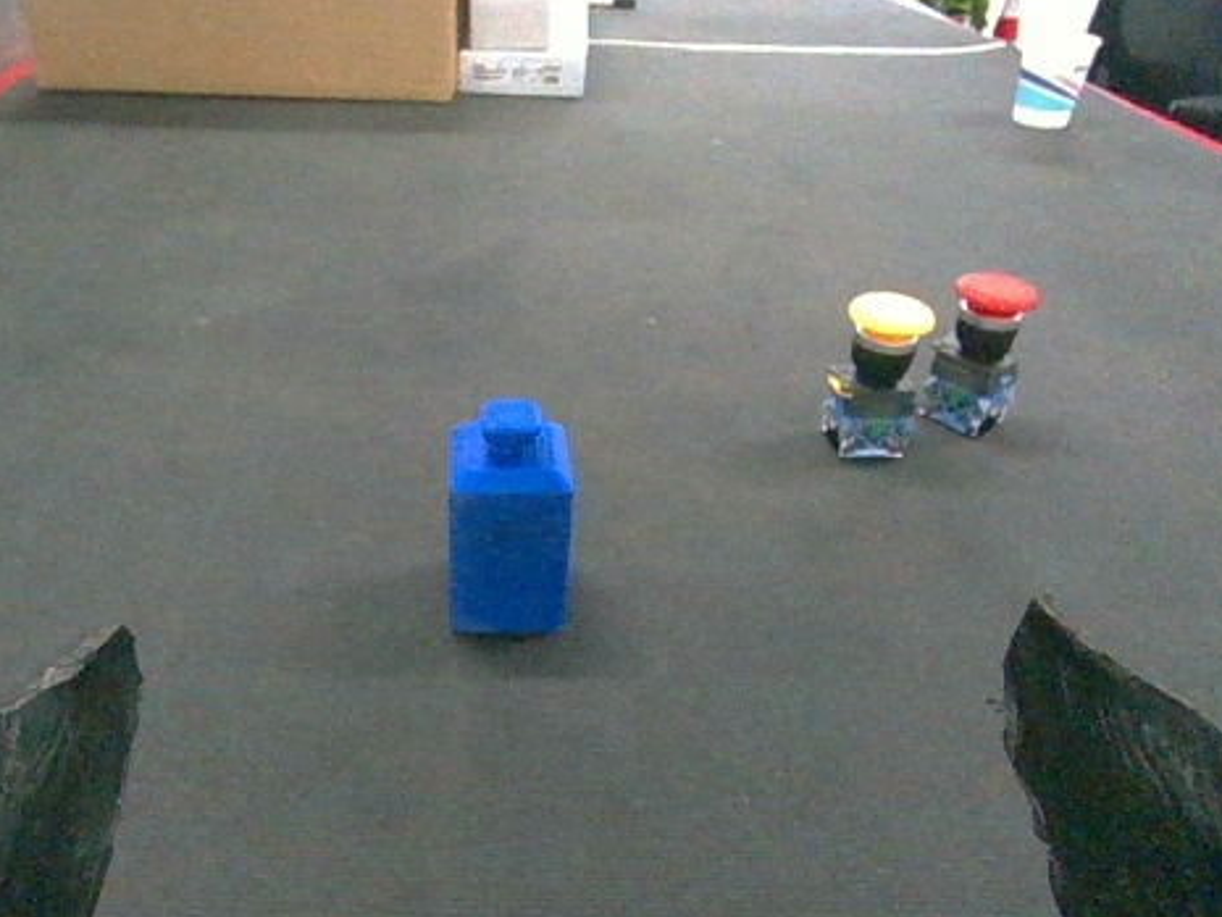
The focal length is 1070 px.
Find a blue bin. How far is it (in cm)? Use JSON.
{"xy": [513, 469], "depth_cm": 39.1}
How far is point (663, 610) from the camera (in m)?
0.43
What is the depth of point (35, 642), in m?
0.42
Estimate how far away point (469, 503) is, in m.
0.38
